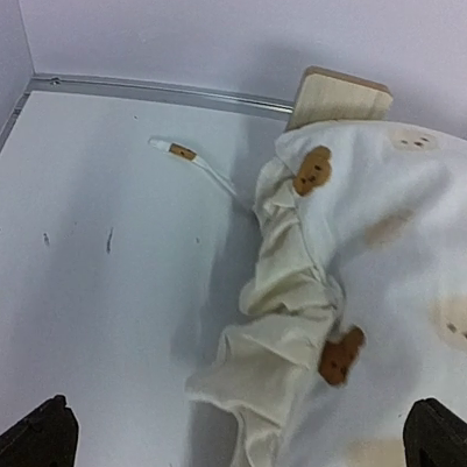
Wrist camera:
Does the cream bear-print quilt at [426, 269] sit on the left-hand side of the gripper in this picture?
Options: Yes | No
No
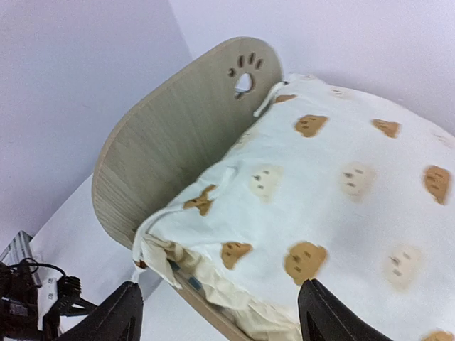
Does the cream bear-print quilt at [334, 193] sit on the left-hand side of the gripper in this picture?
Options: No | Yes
No
